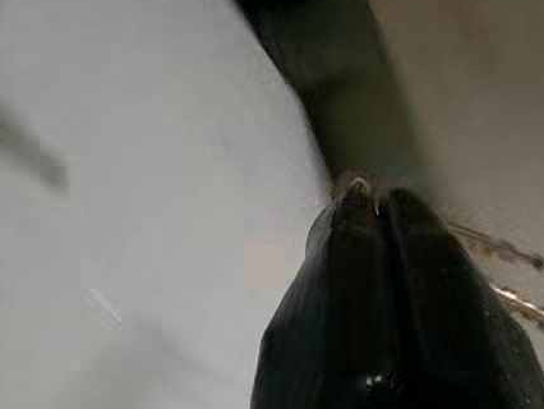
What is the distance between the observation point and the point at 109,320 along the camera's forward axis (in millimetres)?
217

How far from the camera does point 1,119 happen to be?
194mm

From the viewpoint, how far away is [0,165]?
0.187 metres

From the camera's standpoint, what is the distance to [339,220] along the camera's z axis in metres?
0.079

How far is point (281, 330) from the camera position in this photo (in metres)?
0.066

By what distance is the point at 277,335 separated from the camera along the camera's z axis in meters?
0.066

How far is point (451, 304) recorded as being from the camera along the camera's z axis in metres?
0.063

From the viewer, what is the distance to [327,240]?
0.075 meters

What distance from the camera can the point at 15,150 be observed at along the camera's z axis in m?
0.195
